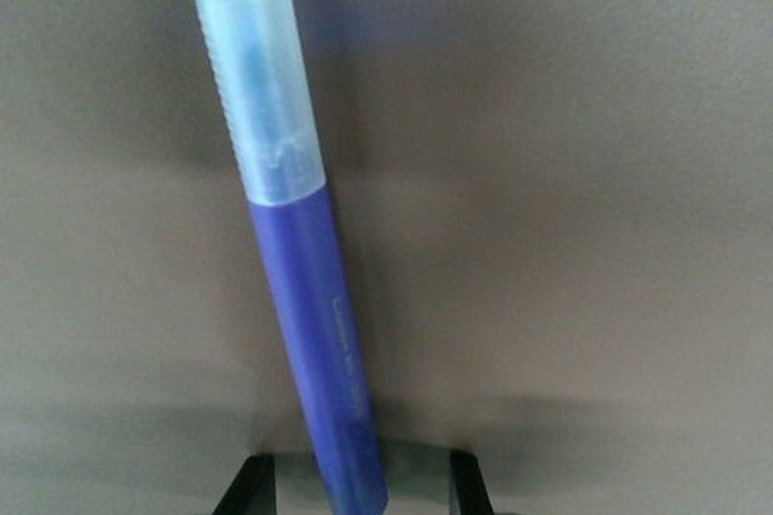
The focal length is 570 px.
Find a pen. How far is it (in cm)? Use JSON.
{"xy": [250, 24], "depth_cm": 7.9}
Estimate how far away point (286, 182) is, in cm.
8.9
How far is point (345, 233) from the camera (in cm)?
11.1
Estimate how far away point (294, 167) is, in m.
0.09
